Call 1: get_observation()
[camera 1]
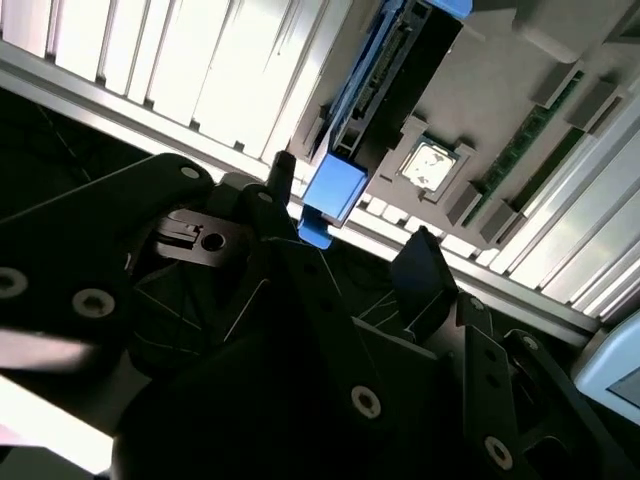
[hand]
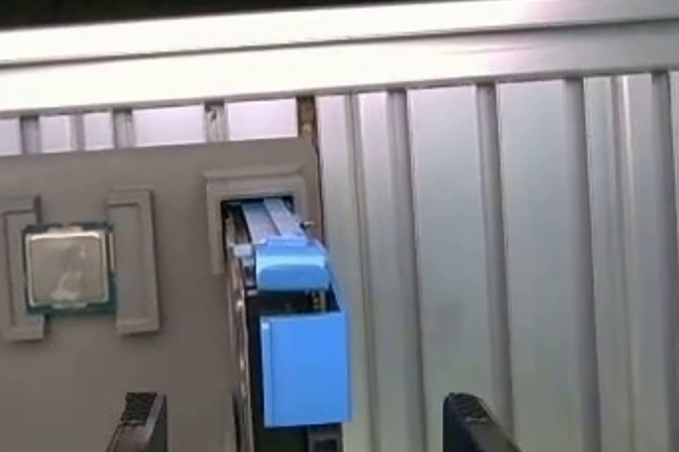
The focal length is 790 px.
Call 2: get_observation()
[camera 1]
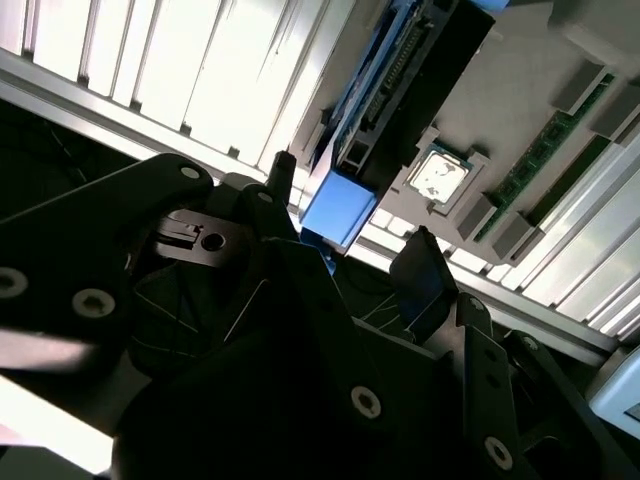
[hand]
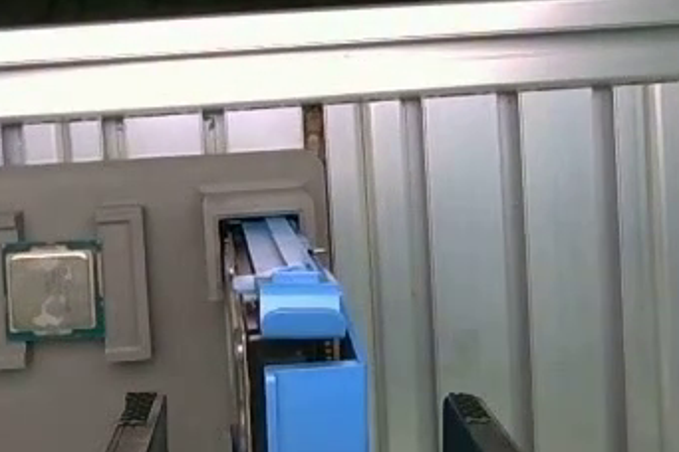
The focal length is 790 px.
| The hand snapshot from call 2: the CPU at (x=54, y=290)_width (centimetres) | 3.5 |
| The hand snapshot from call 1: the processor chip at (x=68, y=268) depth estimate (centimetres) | 32.0 |
